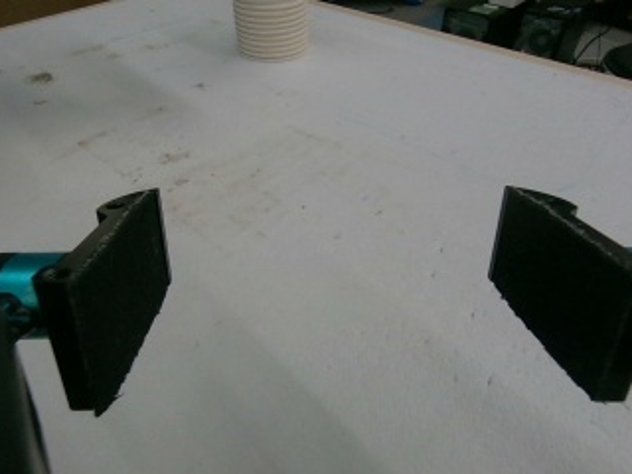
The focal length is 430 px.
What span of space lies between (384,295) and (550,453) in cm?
8.8

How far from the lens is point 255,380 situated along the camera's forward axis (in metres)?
0.177

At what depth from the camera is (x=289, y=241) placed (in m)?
0.236

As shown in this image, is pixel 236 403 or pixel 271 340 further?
pixel 271 340

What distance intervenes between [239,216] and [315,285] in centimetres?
6.8

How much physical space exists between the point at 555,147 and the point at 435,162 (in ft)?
0.295

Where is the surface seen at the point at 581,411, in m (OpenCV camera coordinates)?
(0.103, 0.068, 0.170)

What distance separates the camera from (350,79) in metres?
0.387

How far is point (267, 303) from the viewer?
0.673 ft

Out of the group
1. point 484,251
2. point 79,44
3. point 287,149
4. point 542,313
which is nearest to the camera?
point 542,313

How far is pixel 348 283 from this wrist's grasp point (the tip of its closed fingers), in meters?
0.104

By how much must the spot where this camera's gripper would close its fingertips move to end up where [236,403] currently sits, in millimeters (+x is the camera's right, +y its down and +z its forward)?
(-35, 60, 57)

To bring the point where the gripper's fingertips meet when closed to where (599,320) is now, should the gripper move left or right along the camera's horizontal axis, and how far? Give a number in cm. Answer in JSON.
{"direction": "right", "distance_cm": 4.5}

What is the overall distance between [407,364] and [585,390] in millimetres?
107

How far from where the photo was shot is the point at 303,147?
0.305 metres

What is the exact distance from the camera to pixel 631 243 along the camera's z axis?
0.237 m

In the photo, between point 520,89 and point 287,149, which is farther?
point 520,89

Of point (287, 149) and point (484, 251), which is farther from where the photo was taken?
point (287, 149)

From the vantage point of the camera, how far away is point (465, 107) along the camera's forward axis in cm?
34.7

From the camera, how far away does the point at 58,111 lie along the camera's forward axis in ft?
1.128

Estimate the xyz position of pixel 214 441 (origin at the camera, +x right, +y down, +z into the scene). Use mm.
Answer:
(-38, 76, 158)

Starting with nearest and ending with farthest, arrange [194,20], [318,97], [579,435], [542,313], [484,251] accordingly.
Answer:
[542,313], [579,435], [484,251], [318,97], [194,20]

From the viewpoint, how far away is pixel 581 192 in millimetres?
270

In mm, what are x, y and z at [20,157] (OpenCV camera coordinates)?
(-211, -57, 296)

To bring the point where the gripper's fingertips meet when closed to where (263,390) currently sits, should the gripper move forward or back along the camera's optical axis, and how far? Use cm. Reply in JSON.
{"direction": "forward", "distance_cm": 6.1}

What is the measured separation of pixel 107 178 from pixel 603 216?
0.305m

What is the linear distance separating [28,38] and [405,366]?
0.539 meters
